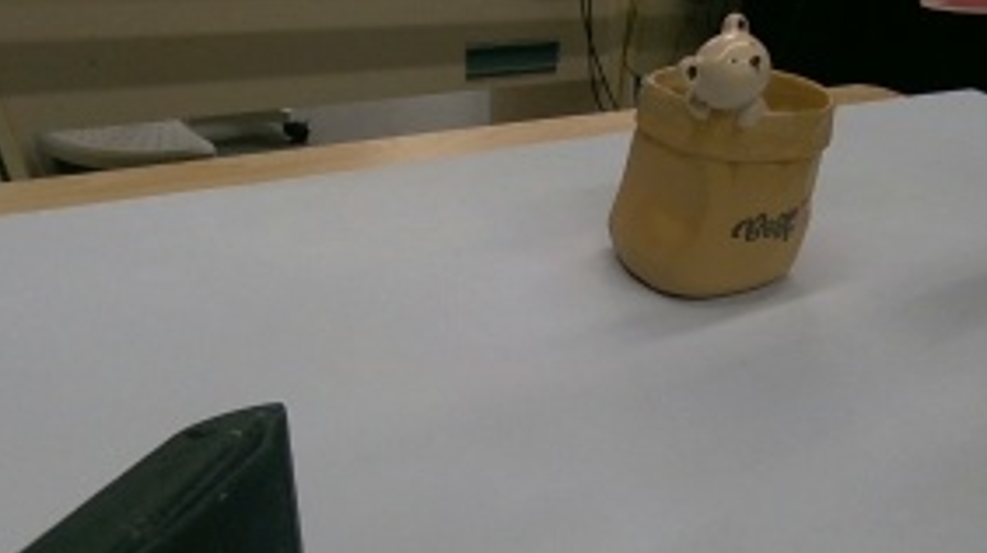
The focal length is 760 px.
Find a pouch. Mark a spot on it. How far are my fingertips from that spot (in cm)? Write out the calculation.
Where the fingertips would meet: pixel (628, 438), depth ~ 11.4 cm
Pouch: pixel (719, 187), depth ~ 28.9 cm
Ahead = object depth - fingertip depth = 28.9 - 11.4 = 17.5 cm
Right of the fingertips ~ 4.9 cm
Down from the fingertips ~ -8.4 cm
Straight-line distance = sqrt(ahead**2 + right**2 + down**2) = sqrt(17.5**2 + 4.9**2 + (-8.4)**2) = 20.0 cm
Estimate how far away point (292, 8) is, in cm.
131.7
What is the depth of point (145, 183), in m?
0.421
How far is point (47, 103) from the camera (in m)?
1.186
